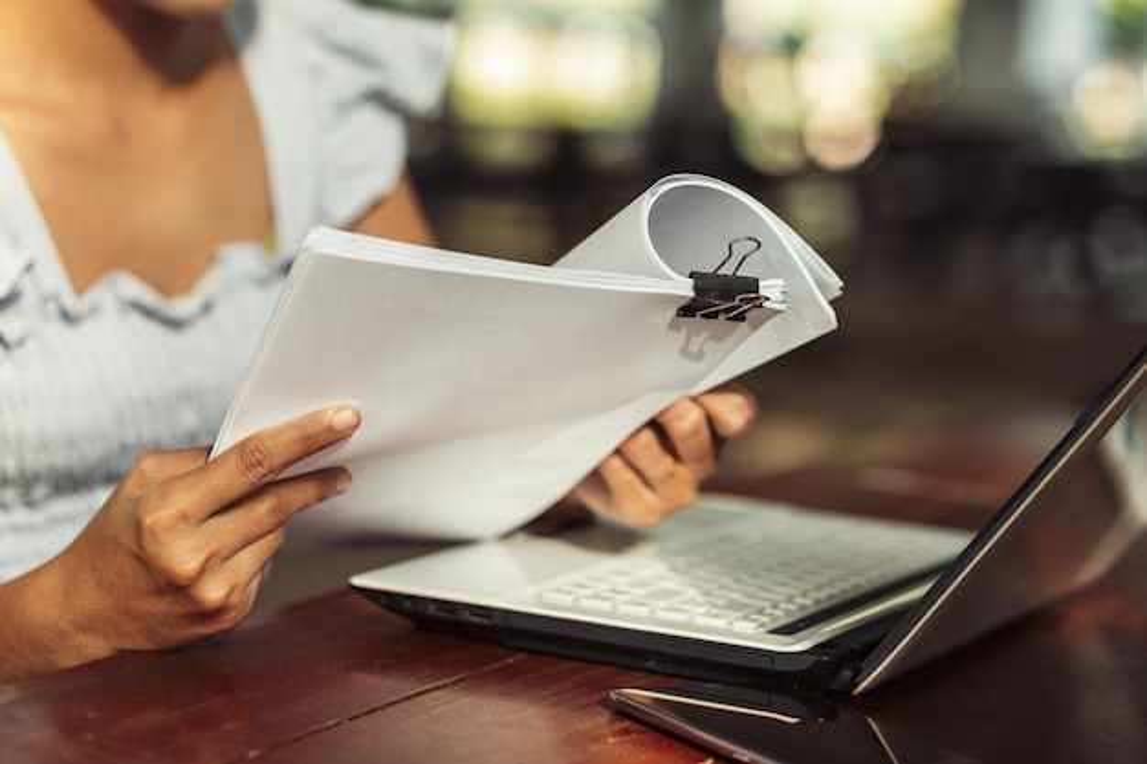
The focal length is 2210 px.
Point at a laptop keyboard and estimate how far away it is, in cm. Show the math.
Position in the image: (759, 570)
Edge pixels: (543, 600), (964, 541)
Span in the image = sqrt((964 - 543)^2 + (600 - 541)^2) = 425 px
True span: about 23.8 cm
Depth = focal length * true span / span in the image = 2210 * 23.8 / 425 = 123.8 cm
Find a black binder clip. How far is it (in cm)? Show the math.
Position in the image: (724, 290)
Edge pixels: (688, 317), (759, 248)
Span in the image = sqrt((759 - 688)^2 + (317 - 248)^2) = 99 px
True span: about 4.9 cm
Depth = focal length * true span / span in the image = 2210 * 4.9 / 99 = 109.4 cm
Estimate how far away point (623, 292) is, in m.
1.06
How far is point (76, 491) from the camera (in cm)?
147.8
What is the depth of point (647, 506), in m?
1.29
